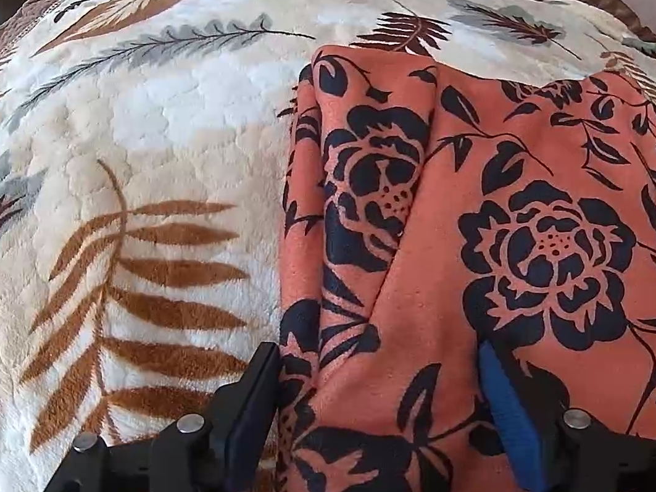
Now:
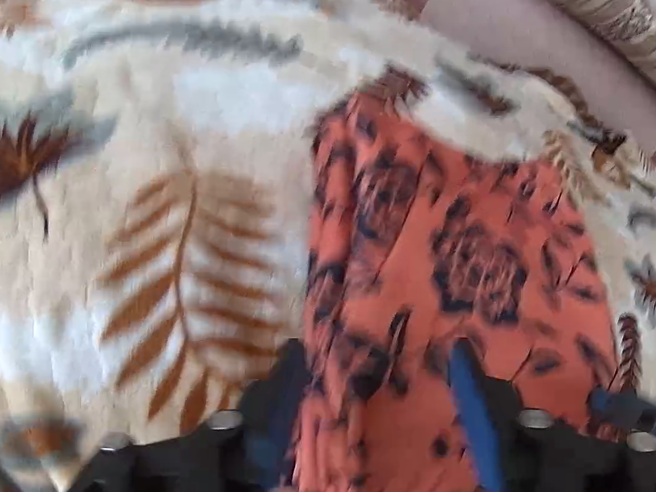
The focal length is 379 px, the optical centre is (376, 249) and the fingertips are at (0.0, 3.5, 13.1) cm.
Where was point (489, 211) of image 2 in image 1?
[555, 155]
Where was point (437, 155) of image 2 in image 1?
[459, 89]
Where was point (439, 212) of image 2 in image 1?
[471, 176]
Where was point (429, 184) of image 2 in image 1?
[448, 137]
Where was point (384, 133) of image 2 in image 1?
[364, 74]
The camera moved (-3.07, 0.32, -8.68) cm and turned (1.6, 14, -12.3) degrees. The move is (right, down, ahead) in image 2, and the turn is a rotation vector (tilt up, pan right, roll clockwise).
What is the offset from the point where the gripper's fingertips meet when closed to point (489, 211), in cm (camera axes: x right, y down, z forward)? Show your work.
Same point in image 1: (555, 155)
Lens distortion: too large to triangulate
Depth ≈ 24.6 cm
Right of the camera ≈ 7.6 cm
Down from the camera ≈ -2.5 cm
From the fingertips = (right, down, depth) - fingertips = (7.6, -2.5, 24.6) - (0.0, 3.5, 13.1) = (7.6, -6.0, 11.5) cm
Is that point where the fingertips would close? no
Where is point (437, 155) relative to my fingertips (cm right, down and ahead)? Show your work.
Same point in image 1: (459, 89)
Lens distortion: too large to triangulate
Depth ≈ 25.0 cm
Right of the camera = (x - centre x) * depth / focal length = (437 - 376) * 25.0 / 379 = 4.0 cm
Down from the camera = (y - centre y) * depth / focal length = (155 - 249) * 25.0 / 379 = -6.2 cm
From the fingertips = (right, down, depth) - fingertips = (4.0, -6.2, 25.0) - (0.0, 3.5, 13.1) = (4.0, -9.7, 11.9) cm
Is that point where the fingertips would close? no
